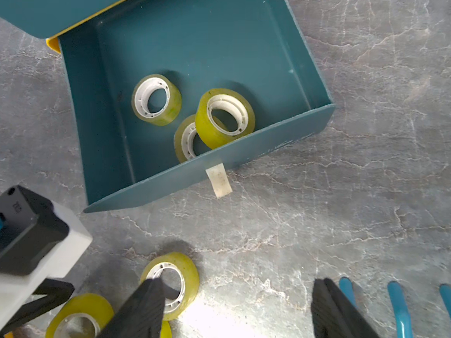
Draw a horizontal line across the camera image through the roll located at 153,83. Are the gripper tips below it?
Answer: yes
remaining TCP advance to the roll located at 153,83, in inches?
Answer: 7.2 inches
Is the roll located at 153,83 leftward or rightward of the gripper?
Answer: left
